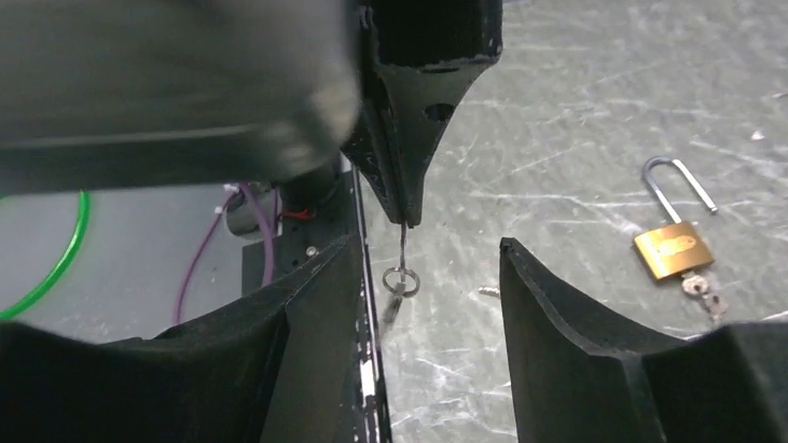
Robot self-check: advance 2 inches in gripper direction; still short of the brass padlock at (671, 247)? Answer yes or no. Yes.
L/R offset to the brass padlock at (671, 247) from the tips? Right by 212 millimetres.
